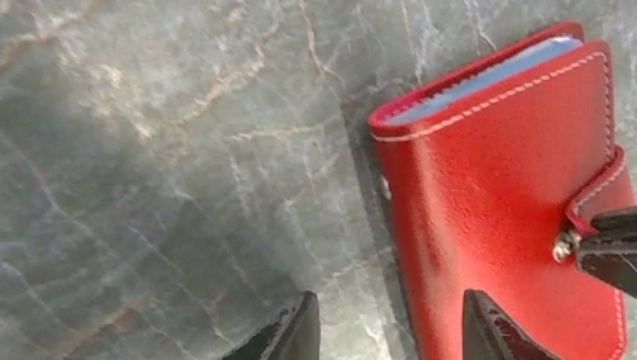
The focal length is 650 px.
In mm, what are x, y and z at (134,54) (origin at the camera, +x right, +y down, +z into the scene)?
(-32, -22, 123)

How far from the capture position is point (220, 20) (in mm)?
129

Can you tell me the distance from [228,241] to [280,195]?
0.015 meters

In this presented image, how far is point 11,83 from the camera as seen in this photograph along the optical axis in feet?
0.373

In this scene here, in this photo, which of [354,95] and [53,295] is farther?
[354,95]

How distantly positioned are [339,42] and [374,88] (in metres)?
0.014

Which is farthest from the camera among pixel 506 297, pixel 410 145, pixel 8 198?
pixel 506 297

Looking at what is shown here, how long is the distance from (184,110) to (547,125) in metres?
0.090

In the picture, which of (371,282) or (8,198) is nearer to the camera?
(8,198)

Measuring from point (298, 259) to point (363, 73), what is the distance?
45mm

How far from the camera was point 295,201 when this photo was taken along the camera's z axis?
0.146 meters

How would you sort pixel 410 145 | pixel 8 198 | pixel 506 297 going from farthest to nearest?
pixel 506 297
pixel 410 145
pixel 8 198

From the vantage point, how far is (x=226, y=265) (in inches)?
5.50

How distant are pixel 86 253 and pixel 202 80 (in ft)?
0.128

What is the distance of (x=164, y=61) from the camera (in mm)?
125

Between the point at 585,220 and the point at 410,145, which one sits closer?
the point at 410,145

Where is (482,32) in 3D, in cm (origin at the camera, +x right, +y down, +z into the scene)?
(4.2, -3.7, 16.4)

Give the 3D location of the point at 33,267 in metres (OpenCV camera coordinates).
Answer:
(-0.050, 0.016, 0.121)

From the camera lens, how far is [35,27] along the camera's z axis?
0.374 feet

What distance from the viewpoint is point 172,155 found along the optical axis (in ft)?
0.425

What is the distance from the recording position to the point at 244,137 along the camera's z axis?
0.136 m

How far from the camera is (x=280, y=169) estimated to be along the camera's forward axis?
14.2cm

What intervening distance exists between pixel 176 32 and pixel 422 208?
6.5cm
